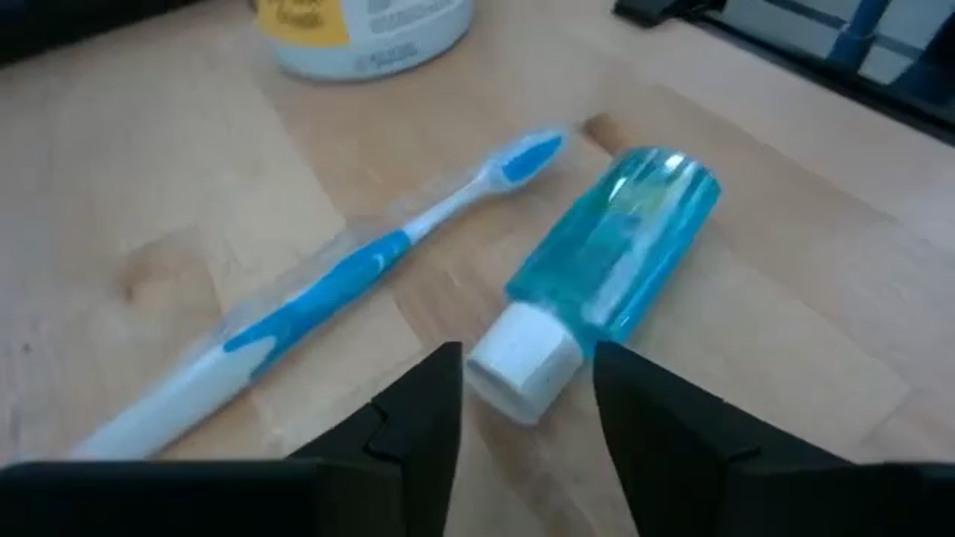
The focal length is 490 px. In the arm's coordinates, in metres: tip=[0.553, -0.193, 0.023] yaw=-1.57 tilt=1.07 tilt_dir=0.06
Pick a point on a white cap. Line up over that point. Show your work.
White cap: at (525, 358)
Going straight down, the gripper lands at: (525, 357)
Offset right in the image ≈ 0.000 m
Offset up in the image ≈ -0.002 m
Image right, in the arm's axes = (cos(yaw), sin(yaw)) = (cos(-1.57), sin(-1.57)) = (0.001, -1.000)
Image up, in the arm's axes = (-sin(yaw), cos(yaw)) = (1.000, 0.001)
Move = offset right × image right + offset up × image up = 0.000 × (0.001, -1.000) + (-0.002) × (1.000, 0.001) = (-0.002, 0.000) m
New position = tip + move = (0.553, -0.193) + (-0.002, 0.000) = (0.551, -0.193) m
Distance to move = √((-0.002)² + 0.000²) = 0.002 m
Lined up already (within 0.02 m)? 0.002 < 0.02, so yes
